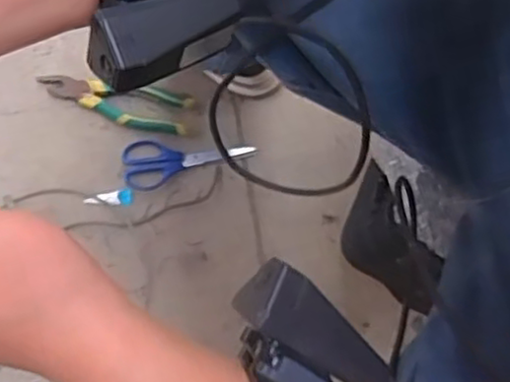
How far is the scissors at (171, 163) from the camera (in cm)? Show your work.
Edges: (122, 154), (254, 154)
True size across the line of sight ≈ 16.6 cm
Size in pixels = 254 - 122 = 132 px
Focal length ≈ 670 px
Depth = focal length × true size / size in pixels = 670 × 16.6 / 132 = 84.3 cm
